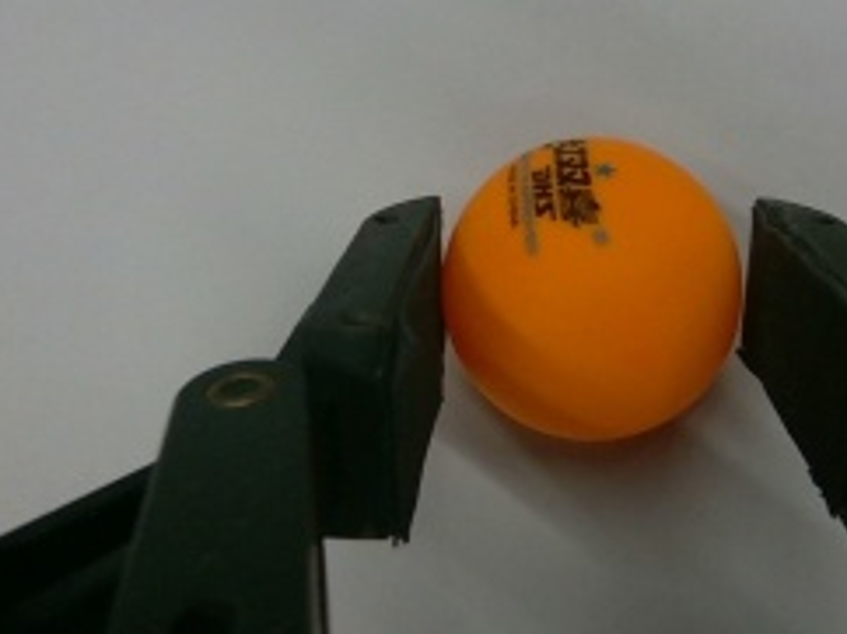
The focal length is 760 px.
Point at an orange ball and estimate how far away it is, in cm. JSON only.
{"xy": [589, 264], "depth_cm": 8.2}
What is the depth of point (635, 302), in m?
0.08
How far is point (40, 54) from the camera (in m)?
0.14
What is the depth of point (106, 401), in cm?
11.6
